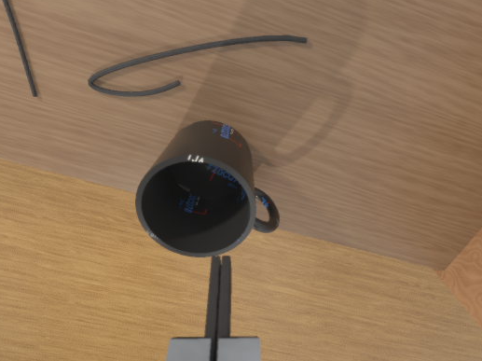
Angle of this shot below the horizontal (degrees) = 63°
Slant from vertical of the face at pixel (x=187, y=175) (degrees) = 90°
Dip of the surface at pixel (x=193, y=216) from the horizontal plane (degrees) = 90°
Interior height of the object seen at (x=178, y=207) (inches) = 3 inches
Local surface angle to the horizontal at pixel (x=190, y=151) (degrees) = 89°
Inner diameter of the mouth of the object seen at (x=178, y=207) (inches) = 3 inches
